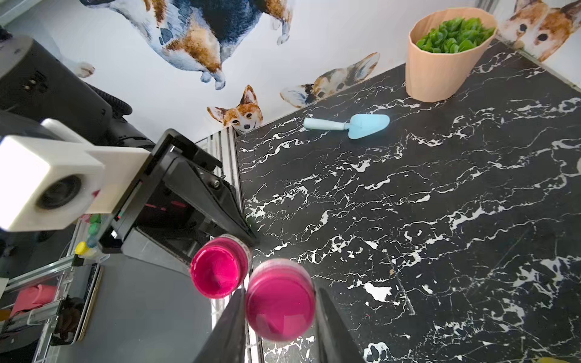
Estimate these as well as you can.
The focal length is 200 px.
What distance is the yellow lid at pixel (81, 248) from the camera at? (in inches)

Close to 21.4 in.

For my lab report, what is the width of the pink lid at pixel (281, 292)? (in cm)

My estimate is 2.9 cm.

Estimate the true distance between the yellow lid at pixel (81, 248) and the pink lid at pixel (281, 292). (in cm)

It comes to 71.6 cm.

